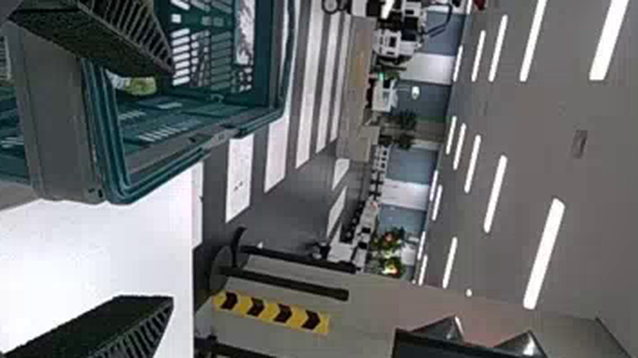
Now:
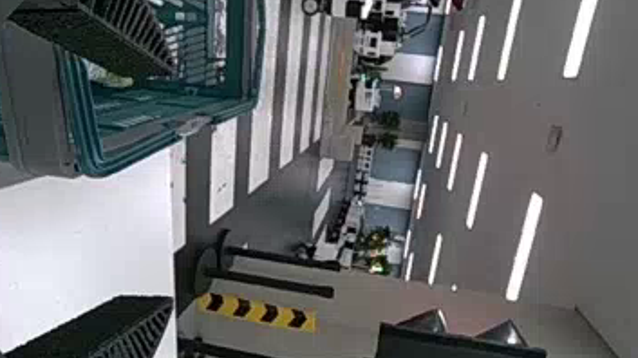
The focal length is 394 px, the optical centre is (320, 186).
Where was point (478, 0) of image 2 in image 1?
[500, 0]
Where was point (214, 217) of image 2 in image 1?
[230, 216]
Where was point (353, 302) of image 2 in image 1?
[367, 305]
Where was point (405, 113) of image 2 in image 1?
[422, 113]
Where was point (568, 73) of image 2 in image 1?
[595, 76]
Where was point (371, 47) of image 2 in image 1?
[390, 47]
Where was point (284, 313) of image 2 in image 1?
[298, 314]
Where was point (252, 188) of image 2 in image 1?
[268, 187]
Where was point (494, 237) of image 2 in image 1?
[512, 242]
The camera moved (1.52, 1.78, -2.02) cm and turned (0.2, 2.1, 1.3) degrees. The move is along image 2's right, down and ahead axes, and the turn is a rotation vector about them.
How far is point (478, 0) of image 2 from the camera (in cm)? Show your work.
Same point in image 1: (500, 0)
Lens distortion: small
Corrected for the turn = (500, 0) rotated by (-0.2, -2.1, -1.3) degrees = (478, 1)
Shift in y = 1 − 0 = 1 px, too small to triangulate
Depth ≈ 844.2 cm
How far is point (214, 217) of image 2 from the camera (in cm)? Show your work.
Same point in image 1: (230, 216)
Lens distortion: small
Corrected for the turn = (230, 216) rotated by (-0.2, -2.1, -1.3) degrees = (215, 220)
Shift in y = 220 − 217 = 3 px, too small to triangulate
Depth ≈ 270.1 cm
